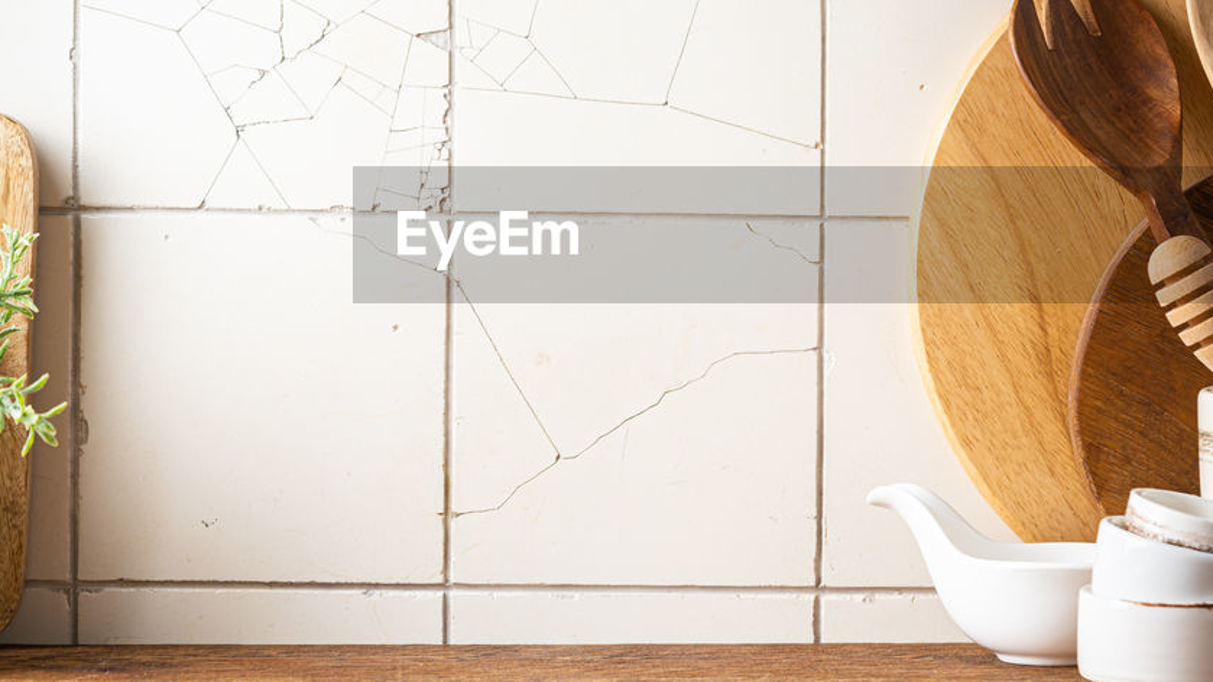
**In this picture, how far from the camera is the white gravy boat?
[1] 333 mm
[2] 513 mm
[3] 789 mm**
3

